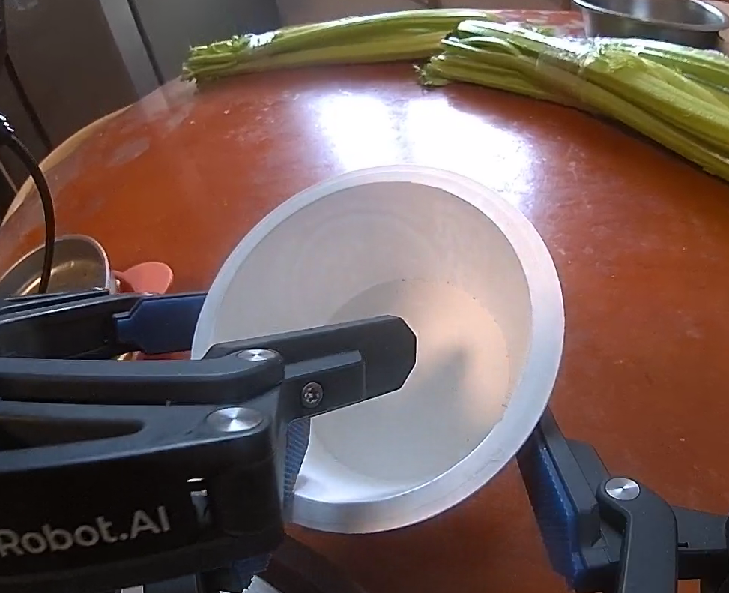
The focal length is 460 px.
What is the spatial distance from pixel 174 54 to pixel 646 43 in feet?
3.165

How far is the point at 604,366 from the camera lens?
176mm

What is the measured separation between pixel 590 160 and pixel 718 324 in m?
0.145

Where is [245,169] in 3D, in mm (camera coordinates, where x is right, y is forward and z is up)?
(-97, 352, 100)

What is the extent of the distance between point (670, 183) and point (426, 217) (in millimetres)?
201

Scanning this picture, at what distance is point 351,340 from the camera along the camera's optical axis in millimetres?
103

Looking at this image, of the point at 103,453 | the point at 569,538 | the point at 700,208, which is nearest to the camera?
the point at 103,453

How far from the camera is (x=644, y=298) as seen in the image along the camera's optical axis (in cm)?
19.1

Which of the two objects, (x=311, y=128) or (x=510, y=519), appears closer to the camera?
(x=510, y=519)

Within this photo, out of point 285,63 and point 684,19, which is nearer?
point 684,19

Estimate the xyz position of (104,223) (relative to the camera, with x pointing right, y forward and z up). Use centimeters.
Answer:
(-22.9, 35.5, 6.0)

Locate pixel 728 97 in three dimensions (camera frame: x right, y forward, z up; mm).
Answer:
(230, 207, 127)

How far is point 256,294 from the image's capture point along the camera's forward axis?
5.95 inches

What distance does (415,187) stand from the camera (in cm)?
13.8

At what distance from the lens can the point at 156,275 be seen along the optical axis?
0.240 m

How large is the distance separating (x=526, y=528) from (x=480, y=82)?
34.3cm

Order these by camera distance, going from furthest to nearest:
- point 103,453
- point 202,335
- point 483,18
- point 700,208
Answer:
point 483,18 → point 700,208 → point 202,335 → point 103,453

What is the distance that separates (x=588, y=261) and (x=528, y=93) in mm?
189

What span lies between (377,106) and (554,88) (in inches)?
5.93

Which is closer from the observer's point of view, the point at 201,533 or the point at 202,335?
the point at 201,533

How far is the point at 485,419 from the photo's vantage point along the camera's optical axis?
134 mm

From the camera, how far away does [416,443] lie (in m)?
0.139

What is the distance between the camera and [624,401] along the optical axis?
6.40 inches
